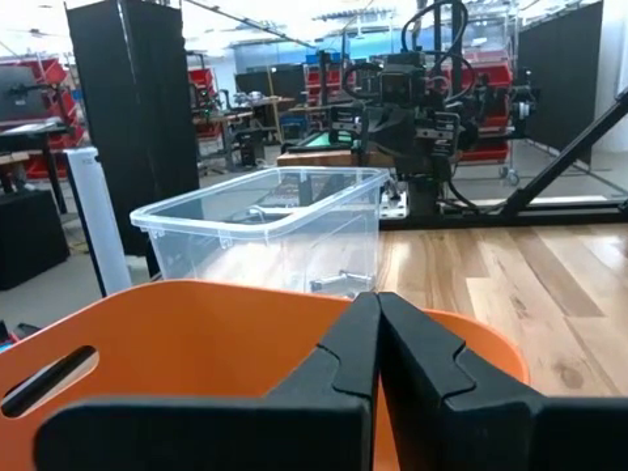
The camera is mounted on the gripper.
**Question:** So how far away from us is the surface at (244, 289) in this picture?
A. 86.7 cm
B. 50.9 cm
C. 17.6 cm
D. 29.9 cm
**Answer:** D. 29.9 cm

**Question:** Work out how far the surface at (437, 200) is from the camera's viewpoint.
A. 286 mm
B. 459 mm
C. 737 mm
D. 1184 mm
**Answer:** C. 737 mm

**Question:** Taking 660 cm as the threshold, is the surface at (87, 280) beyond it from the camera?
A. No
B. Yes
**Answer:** A. No

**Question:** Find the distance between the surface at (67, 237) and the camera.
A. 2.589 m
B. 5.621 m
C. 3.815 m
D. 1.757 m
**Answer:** C. 3.815 m

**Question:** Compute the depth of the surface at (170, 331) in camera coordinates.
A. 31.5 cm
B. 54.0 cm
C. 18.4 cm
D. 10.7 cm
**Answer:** A. 31.5 cm

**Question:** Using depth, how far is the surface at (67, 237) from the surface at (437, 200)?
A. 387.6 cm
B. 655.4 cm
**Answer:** A. 387.6 cm

